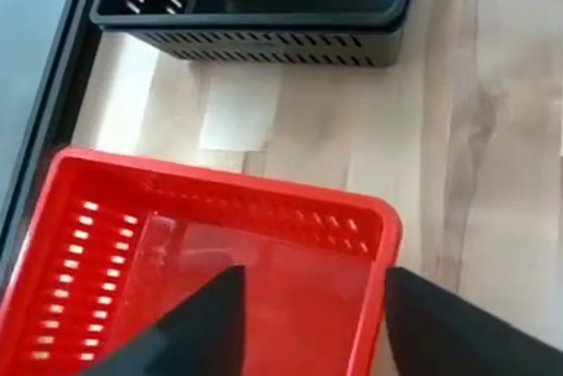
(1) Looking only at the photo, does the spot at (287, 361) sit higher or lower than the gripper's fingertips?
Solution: The spot at (287, 361) is lower in the photo.
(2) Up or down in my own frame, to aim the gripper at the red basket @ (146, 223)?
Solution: The gripper should go down.
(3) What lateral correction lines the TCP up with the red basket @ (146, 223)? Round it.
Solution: 8 centimeters left, more or less.
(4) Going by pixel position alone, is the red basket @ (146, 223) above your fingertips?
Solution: Yes.
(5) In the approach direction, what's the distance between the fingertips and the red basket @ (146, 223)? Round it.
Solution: 14 centimeters from the fingertips.
